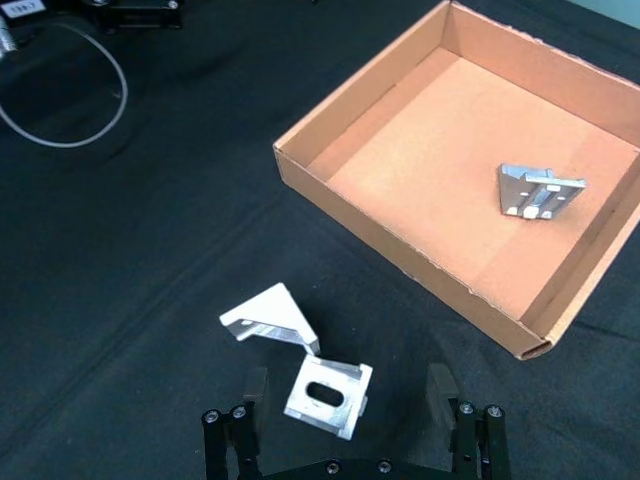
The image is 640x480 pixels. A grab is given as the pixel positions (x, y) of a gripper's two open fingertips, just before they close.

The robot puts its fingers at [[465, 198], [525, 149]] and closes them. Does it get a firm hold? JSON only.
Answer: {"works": false, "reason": "slips"}

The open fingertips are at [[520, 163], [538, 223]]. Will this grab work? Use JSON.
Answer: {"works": true}

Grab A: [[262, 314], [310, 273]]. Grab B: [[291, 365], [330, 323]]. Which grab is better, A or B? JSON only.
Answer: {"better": "B", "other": "finger_hits_object"}

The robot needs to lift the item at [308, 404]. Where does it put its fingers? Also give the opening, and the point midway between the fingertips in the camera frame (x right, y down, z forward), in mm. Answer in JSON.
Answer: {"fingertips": [[297, 369], [334, 331]], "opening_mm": 31, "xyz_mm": [-1, 64, 230]}

